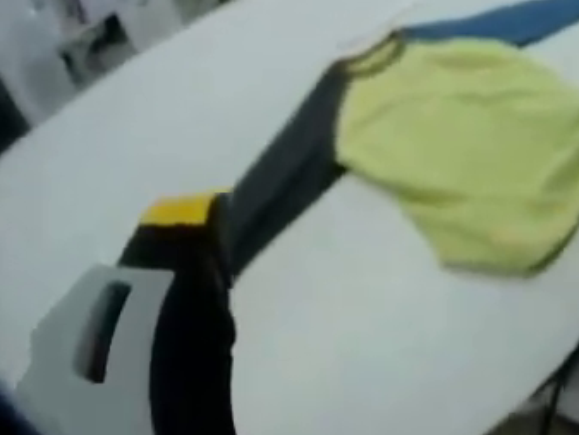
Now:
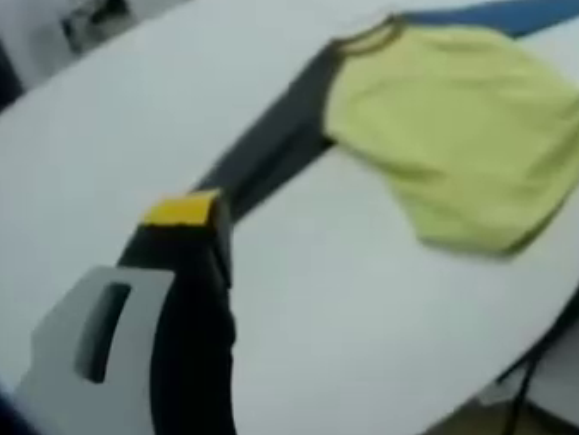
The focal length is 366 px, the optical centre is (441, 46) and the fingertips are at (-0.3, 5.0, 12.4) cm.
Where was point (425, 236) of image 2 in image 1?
[446, 261]
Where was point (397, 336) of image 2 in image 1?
[425, 363]
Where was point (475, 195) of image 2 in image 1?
[493, 214]
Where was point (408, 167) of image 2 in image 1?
[424, 191]
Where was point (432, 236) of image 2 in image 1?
[454, 260]
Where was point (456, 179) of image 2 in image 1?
[473, 200]
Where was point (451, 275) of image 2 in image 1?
[474, 299]
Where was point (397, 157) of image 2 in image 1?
[412, 181]
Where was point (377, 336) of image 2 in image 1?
[405, 364]
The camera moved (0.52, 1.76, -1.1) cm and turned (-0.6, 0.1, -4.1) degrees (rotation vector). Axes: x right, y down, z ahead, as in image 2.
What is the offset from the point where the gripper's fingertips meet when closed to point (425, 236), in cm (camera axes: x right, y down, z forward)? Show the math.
Match in image 1: (446, 261)
Lens distortion: too large to triangulate
Depth by eye ≈ 30.5 cm
Right of the camera ≈ -1.5 cm
Down from the camera ≈ 17.5 cm
Offset = (right, down, depth) − fingertips = (-1.5, 17.5, 30.5) − (-0.3, 5.0, 12.4) = (-1.2, 12.5, 18.1) cm
Between the fingers? no
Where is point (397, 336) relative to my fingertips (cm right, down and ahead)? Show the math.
Match in image 1: (425, 363)
Lens distortion: too large to triangulate
Depth by eye ≈ 22.6 cm
Right of the camera ≈ -3.5 cm
Down from the camera ≈ 23.5 cm
Offset = (right, down, depth) − fingertips = (-3.5, 23.5, 22.6) − (-0.3, 5.0, 12.4) = (-3.2, 18.5, 10.2) cm
Between the fingers? no
